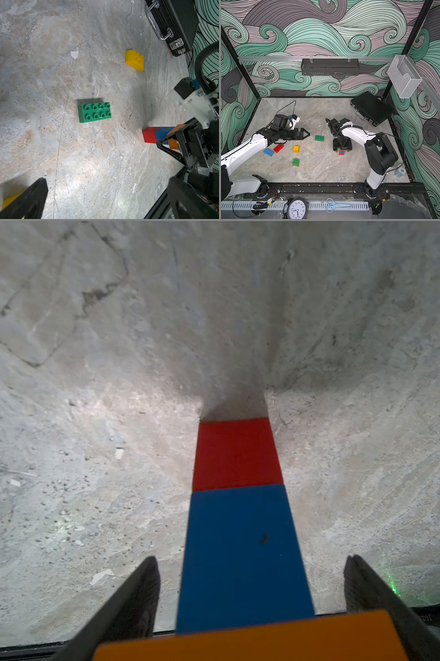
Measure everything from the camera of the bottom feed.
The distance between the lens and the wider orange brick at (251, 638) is 2.2 inches.
